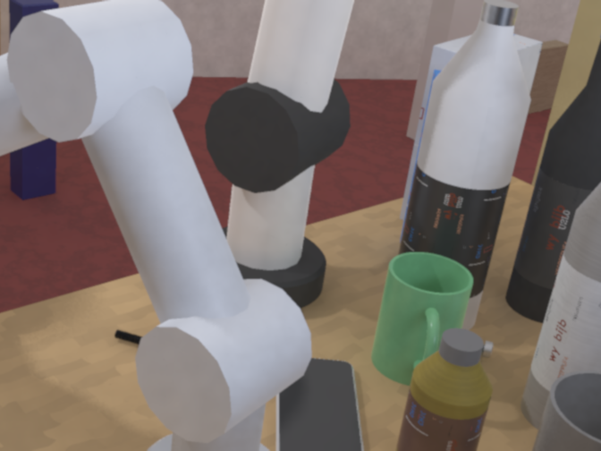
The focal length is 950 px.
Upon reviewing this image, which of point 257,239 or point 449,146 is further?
point 257,239

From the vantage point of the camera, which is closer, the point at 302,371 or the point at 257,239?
the point at 302,371

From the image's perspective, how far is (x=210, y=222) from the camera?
0.589m

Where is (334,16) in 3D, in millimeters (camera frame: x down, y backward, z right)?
(-176, -803, 28)

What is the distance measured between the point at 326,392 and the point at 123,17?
1.210 ft

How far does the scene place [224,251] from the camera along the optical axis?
0.593 m

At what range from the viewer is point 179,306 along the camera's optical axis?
57.9 centimetres

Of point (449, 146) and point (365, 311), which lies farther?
point (365, 311)

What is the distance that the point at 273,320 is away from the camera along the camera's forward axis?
0.598m

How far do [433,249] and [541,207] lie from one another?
0.415ft

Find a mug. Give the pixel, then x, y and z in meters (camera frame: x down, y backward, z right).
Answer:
(418, 311), at (0.073, -0.801, 0.099)

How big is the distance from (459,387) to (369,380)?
165 mm

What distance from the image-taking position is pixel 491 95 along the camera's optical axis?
0.813m

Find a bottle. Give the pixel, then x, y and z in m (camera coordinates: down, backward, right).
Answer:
[447, 397], at (0.122, -0.676, 0.105)

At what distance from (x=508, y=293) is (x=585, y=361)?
0.767 ft

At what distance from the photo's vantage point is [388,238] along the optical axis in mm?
1087

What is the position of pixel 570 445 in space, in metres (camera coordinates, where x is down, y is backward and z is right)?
(0.149, -0.645, 0.183)

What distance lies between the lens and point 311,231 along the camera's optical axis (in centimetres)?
107.8

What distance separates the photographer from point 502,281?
103.0 cm
